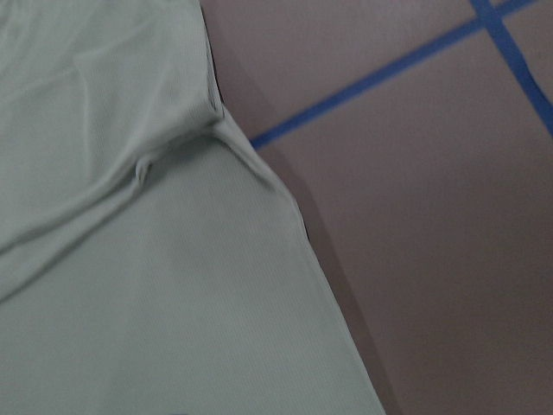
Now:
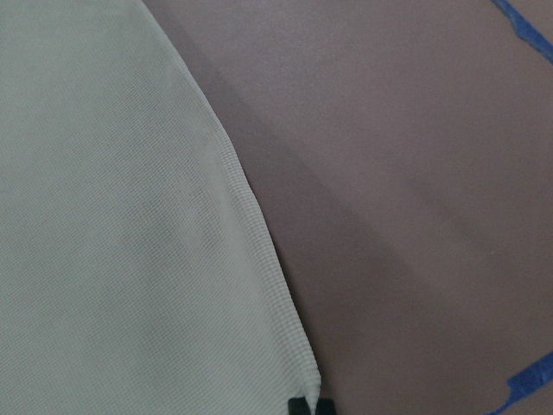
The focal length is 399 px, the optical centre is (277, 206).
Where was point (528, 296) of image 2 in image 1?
out of view
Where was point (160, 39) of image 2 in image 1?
[321, 293]
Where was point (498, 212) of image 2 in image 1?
out of view
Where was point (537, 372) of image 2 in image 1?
out of view
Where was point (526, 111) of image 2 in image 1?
out of view
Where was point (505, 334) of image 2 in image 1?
out of view
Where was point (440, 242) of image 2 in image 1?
out of view
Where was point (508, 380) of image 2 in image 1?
out of view
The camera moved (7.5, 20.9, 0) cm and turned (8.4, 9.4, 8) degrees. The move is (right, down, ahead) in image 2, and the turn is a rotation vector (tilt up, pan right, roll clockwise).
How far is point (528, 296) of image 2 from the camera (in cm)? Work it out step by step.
Match in image 1: out of view, so can't triangulate
Depth by eye ≈ 19.3 cm
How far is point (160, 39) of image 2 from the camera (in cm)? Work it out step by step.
Match in image 1: (321, 293)
Lens distortion: small
Without the rotation = (321, 293) rotated by (-8.4, -9.4, -8) degrees = (272, 353)
Shift in y = 353 − 39 = 314 px
Pixels from centre = 353 − 206 = 147 px
Depth = (focal length × move down − pixels from centre × move ahead) / shift = (399 × 20.9 − 147 × 0) / 314 = (8339.1 − 0) / 314 = 8339.1 / 314 = 26.6 cm
